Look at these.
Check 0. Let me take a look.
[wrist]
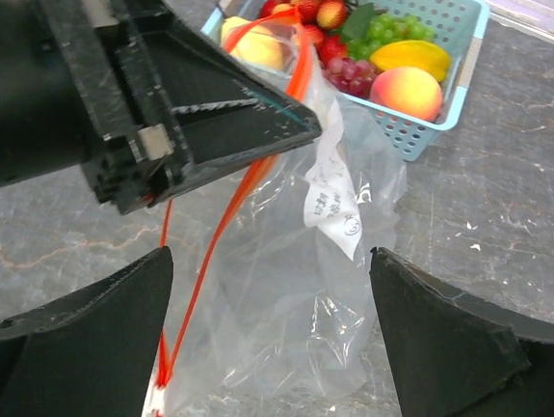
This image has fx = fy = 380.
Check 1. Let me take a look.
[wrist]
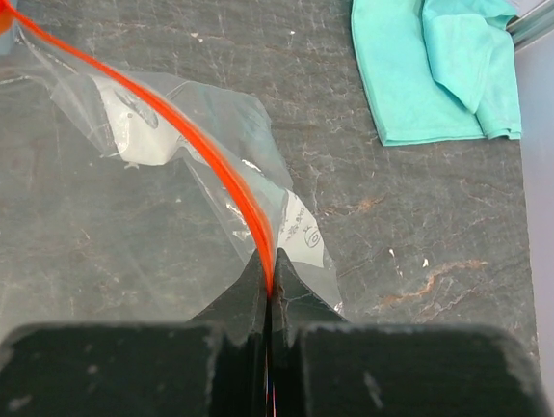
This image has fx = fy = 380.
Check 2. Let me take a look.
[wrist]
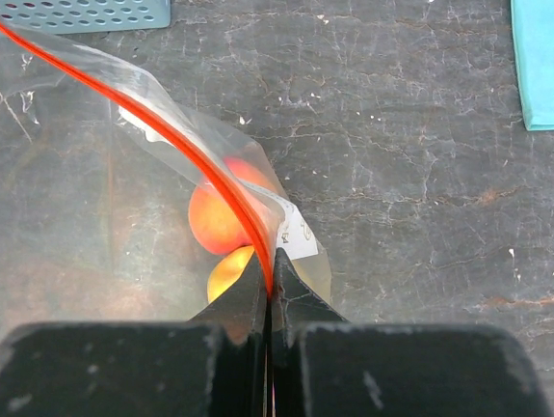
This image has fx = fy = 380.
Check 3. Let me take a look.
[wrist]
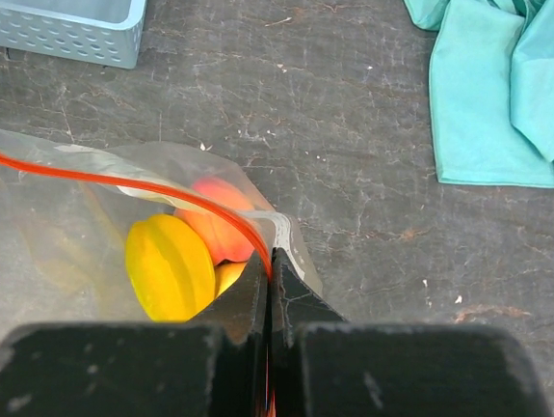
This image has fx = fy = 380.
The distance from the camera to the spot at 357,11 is 453 mm.
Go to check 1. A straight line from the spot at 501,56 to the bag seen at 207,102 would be 475 mm long.
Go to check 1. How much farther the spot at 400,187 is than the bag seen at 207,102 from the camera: 82 mm.
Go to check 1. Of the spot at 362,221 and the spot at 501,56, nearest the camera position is the spot at 362,221.
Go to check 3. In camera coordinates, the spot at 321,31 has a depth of 437 mm.
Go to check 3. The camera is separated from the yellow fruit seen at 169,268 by 270 mm.
